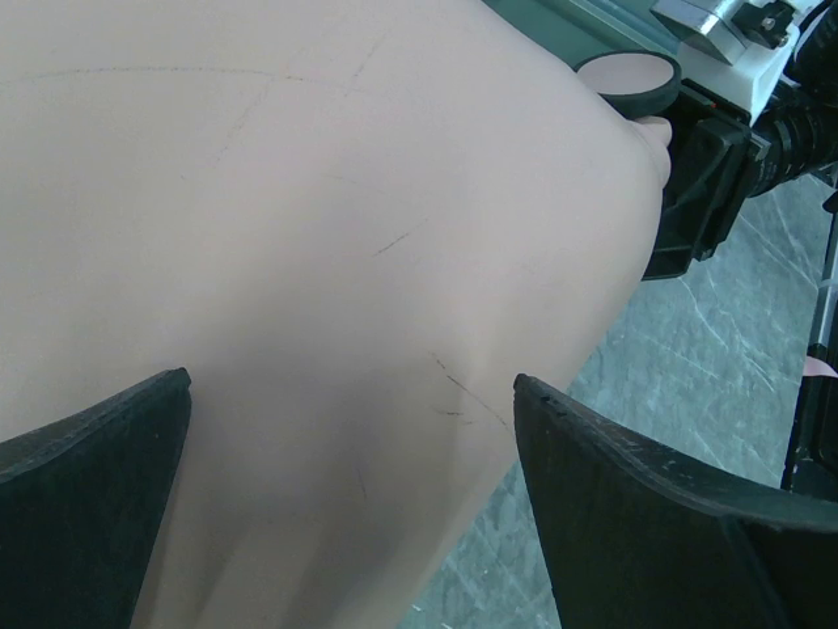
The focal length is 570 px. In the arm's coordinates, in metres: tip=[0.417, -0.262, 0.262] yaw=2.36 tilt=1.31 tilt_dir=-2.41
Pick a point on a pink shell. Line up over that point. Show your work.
Pink shell: pixel (211, 197)
Spot straight below the gripper: (331, 409)
Error right in the image ≈ -0.044 m
Error up in the image ≈ 0.065 m
Image right, in the arm's axes = (cos(yaw), sin(yaw)) = (cos(2.36), sin(2.36)) = (-0.710, 0.704)
Image up, in the arm's axes = (-sin(yaw), cos(yaw)) = (-0.704, -0.710)
Move = error right × image right + error up × image up = -0.044 × (-0.710, 0.704) + 0.065 × (-0.704, -0.710) = (-0.015, -0.077) m
Goal = tip + move = (0.417, -0.262) + (-0.015, -0.077) = (0.402, -0.339) m
Length of the move = √((-0.015)² + (-0.077)²) = 0.078 m
Already lined up (within 0.02 m)? 0.078 ≥ 0.02, so no
